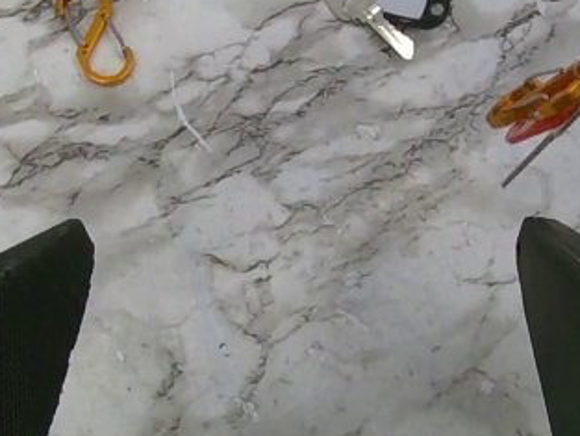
Estimate the real-world distance between the point at (365, 433) and the point at (193, 336).
a: 1.8 cm
b: 2.9 cm
c: 8.0 cm
d: 4.8 cm
Answer: c: 8.0 cm
Which has more distance from the camera: the point at (50, 21) or the point at (36, 405)?
a: the point at (50, 21)
b: the point at (36, 405)
Answer: a: the point at (50, 21)
Depth estimate for the point at (19, 76), please.
a: 31.4 cm
b: 19.8 cm
c: 7.8 cm
d: 12.4 cm
Answer: a: 31.4 cm
What's the length of the vector from the point at (332, 127) to the point at (50, 21)?
a: 24.9 cm
b: 13.4 cm
Answer: b: 13.4 cm
